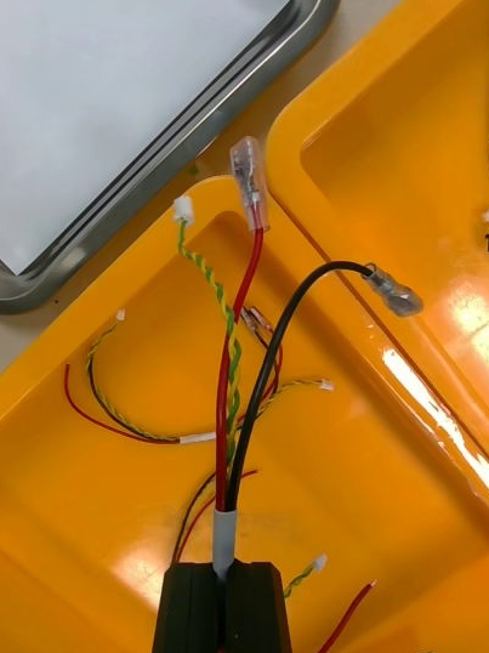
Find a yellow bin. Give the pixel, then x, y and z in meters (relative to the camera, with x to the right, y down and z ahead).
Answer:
[404,527], at (0.113, 0.142, 0.337)

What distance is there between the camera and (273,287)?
0.935 feet

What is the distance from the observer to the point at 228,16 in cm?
24.8

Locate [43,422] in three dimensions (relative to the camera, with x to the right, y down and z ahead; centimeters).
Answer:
(-12.8, 6.1, 29.7)

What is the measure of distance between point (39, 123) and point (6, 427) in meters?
0.18

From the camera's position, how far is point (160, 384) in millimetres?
296

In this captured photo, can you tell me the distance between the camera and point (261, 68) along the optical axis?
0.755 feet

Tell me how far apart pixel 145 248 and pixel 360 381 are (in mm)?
165

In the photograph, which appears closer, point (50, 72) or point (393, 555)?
point (50, 72)

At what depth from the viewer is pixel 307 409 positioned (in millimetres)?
307

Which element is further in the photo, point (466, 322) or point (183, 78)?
point (466, 322)

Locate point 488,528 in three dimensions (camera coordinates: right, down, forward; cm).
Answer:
(17.4, 14.5, 34.2)

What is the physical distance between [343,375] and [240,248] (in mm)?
103

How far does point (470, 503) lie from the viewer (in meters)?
0.34

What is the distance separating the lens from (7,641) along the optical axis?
286mm

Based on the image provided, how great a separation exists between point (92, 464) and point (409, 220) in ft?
0.81

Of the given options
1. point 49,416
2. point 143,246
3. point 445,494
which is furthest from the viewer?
point 445,494

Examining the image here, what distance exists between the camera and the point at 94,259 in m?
0.27
